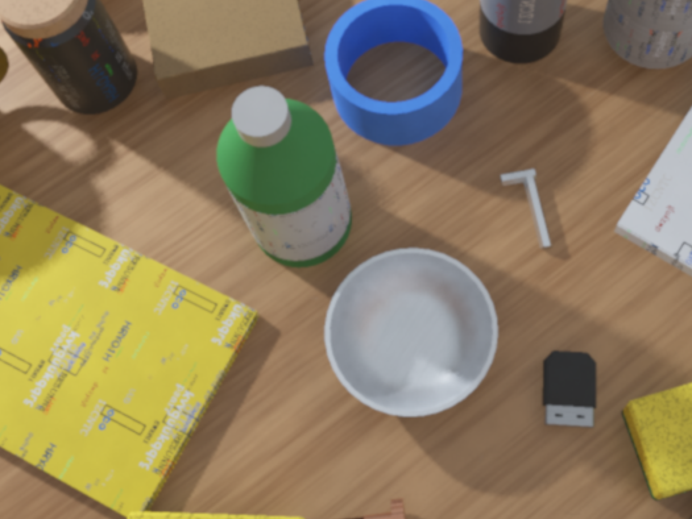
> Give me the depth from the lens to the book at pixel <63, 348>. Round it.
66cm
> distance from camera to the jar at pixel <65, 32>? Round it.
64cm
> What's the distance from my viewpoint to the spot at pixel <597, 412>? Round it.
62cm
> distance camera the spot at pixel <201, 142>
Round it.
71cm
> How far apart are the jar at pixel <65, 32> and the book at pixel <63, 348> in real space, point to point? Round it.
20cm
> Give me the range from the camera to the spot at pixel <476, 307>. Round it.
63cm
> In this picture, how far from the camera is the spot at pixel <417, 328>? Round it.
65cm
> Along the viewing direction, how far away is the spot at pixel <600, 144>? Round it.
68cm
